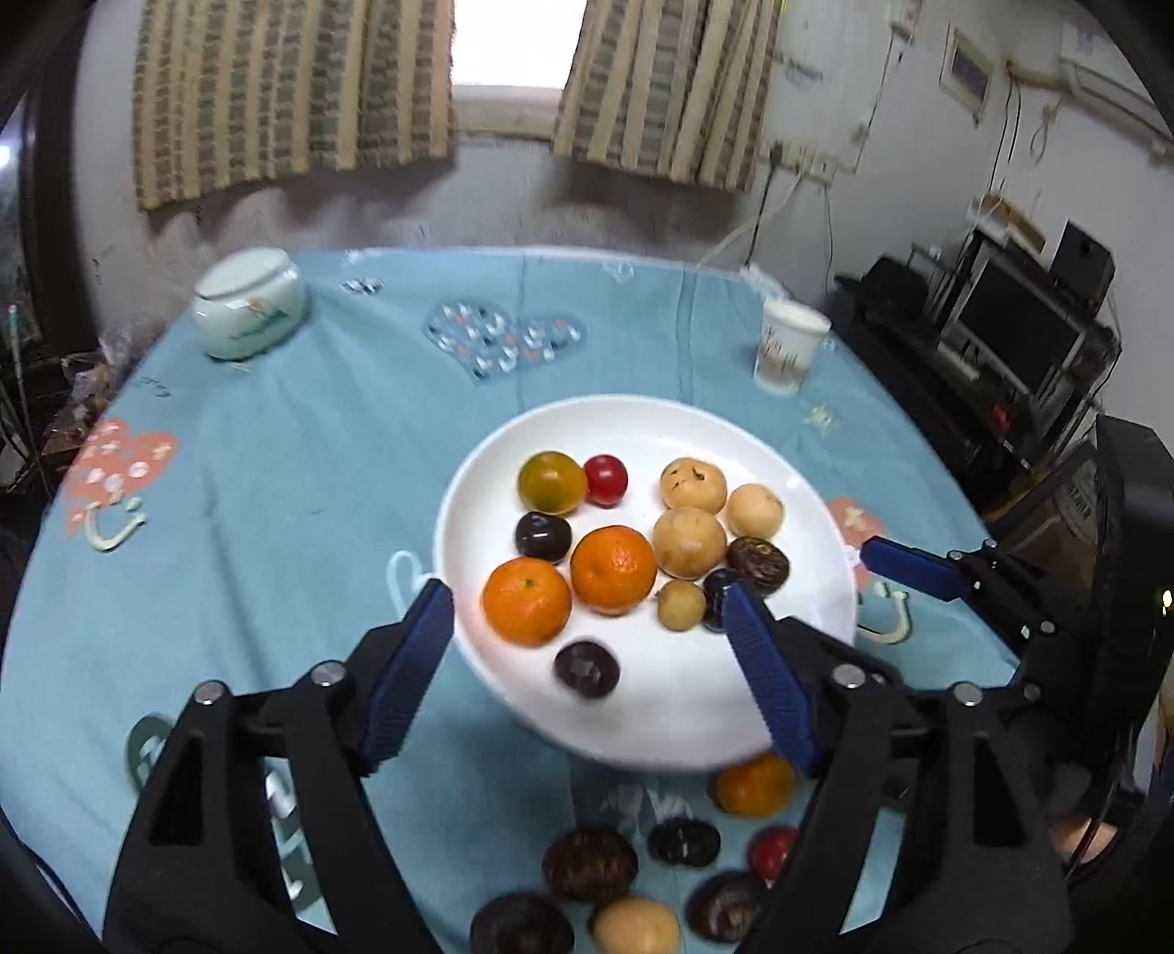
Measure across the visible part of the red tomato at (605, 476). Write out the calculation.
Actual size ≈ 3.4 cm
Opposite edges: (603, 454), (609, 507)
Apparent size = sqrt((609 - 603)^2 + (507 - 454)^2) = 53 px
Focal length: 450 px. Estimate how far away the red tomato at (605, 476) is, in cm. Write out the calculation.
Distance = focal length * actual size / apparent size = 450 * 3.4 / 53 = 28.9 cm
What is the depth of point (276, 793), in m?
0.135
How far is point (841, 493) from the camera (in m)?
0.331
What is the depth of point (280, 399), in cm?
31.6
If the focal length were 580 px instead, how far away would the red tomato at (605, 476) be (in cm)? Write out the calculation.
Distance = focal length * actual size / apparent size = 580 * 3.4 / 53 = 37.2 cm
